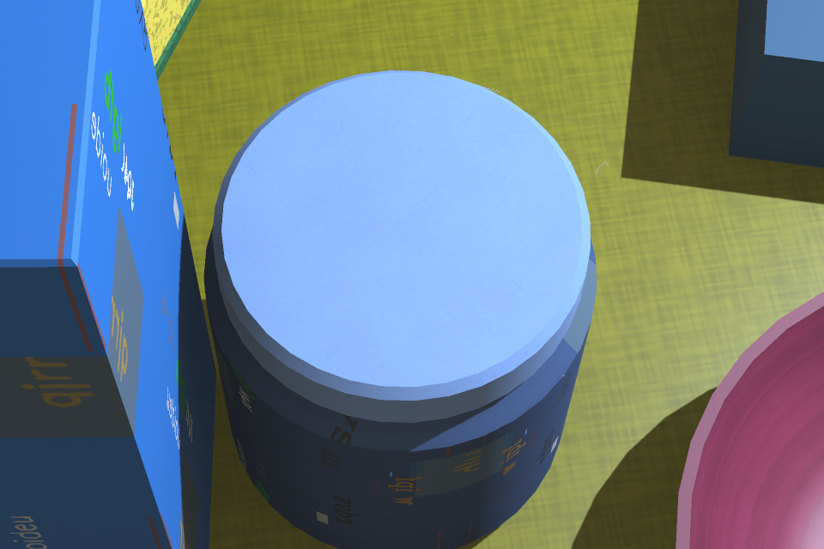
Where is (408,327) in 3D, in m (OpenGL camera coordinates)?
(-0.001, -0.010, -0.329)

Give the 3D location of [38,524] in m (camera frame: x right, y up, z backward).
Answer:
(-0.070, -0.047, -0.315)

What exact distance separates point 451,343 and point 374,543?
81mm

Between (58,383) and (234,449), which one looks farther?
(234,449)

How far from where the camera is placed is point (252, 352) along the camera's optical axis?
339 mm

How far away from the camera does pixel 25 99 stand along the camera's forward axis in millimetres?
236

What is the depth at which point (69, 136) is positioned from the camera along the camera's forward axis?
0.233 m

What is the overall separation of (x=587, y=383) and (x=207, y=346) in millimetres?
98

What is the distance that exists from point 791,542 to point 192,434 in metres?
0.146

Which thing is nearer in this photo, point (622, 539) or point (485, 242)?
point (485, 242)

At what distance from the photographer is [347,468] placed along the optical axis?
1.151ft

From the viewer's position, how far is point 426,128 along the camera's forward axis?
35.1cm

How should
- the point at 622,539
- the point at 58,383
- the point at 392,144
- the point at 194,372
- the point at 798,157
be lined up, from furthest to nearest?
1. the point at 798,157
2. the point at 622,539
3. the point at 194,372
4. the point at 392,144
5. the point at 58,383

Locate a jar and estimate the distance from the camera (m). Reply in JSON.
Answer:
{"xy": [399, 308], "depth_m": 0.331}

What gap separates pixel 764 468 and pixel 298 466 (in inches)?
4.56

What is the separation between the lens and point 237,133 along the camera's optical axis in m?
0.461

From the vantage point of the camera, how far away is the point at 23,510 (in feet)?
1.013

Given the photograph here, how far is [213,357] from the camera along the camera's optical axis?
0.429 metres
